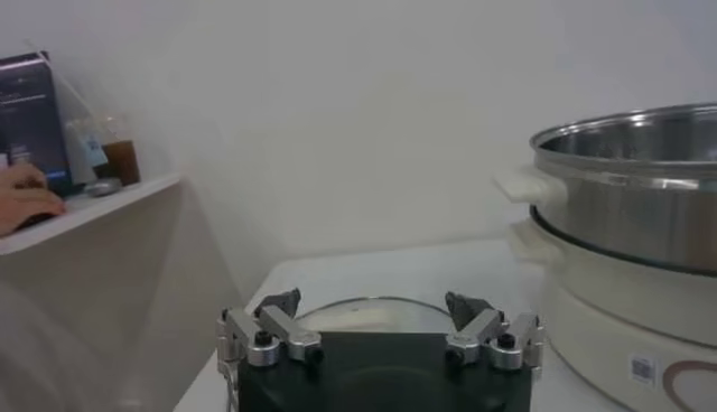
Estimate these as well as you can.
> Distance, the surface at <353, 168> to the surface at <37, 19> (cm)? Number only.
63.8
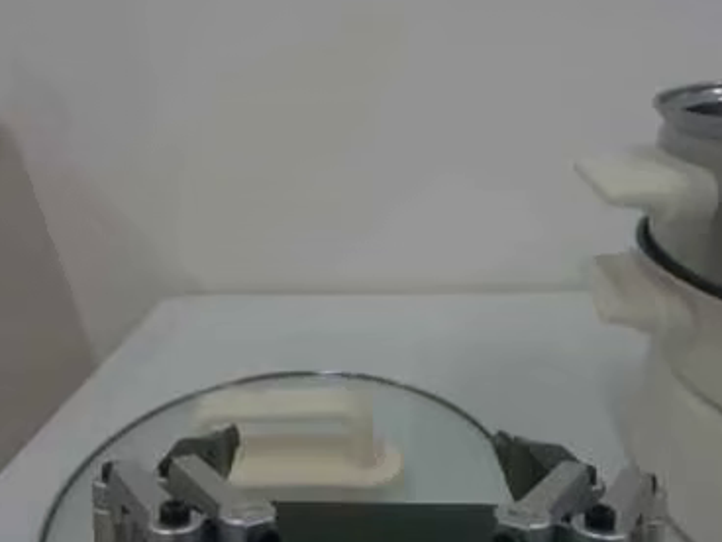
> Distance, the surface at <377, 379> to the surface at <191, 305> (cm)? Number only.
26.3
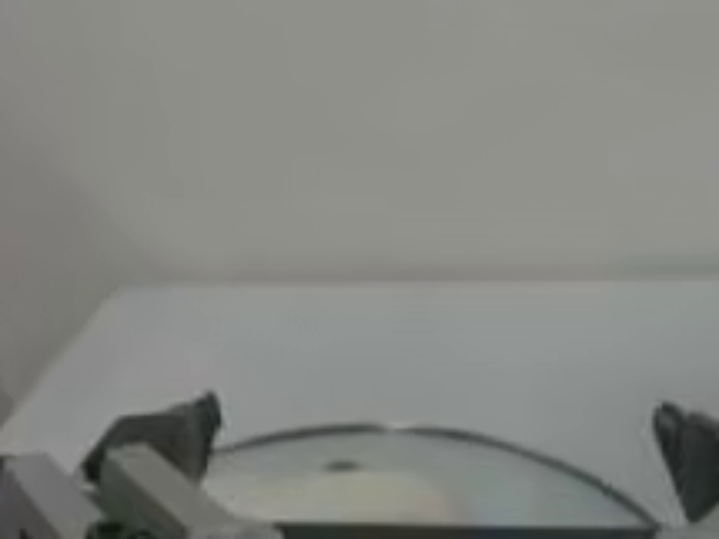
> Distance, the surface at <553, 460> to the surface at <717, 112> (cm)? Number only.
24.8
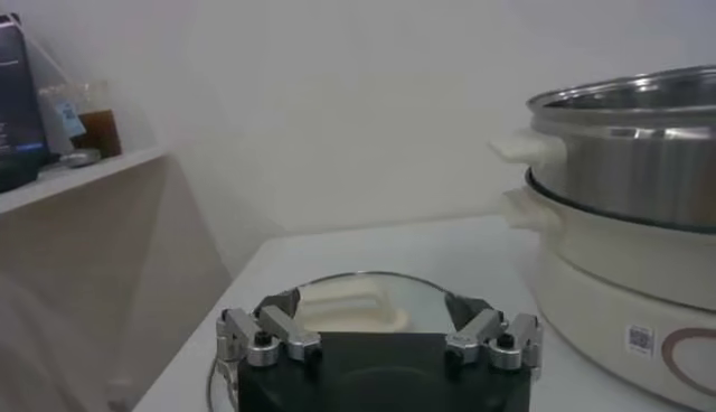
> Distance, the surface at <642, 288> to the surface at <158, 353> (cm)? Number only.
96.5
